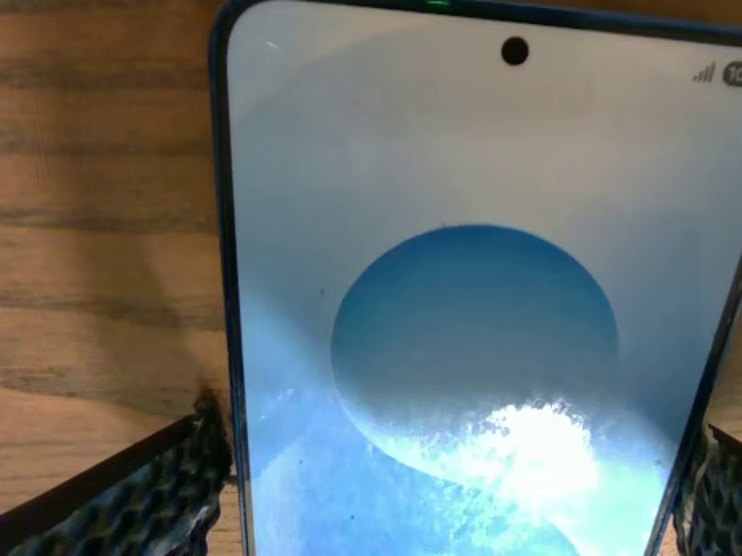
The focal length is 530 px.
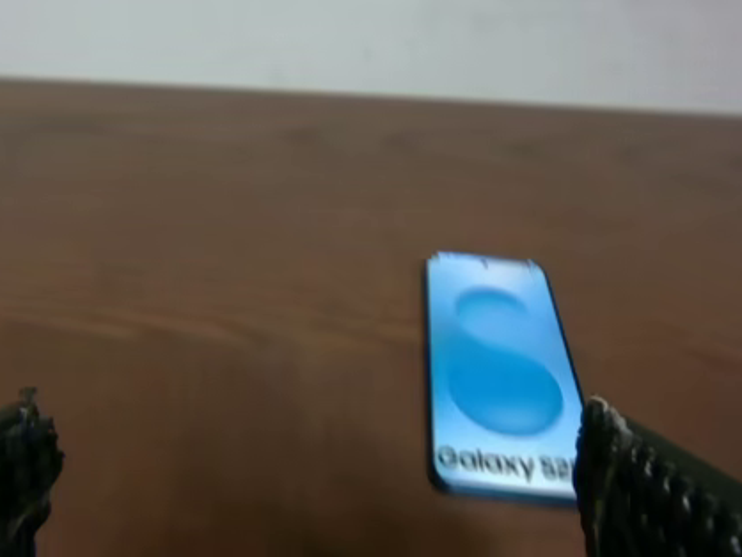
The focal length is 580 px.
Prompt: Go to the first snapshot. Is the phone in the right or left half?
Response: right

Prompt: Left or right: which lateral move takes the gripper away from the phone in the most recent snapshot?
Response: left

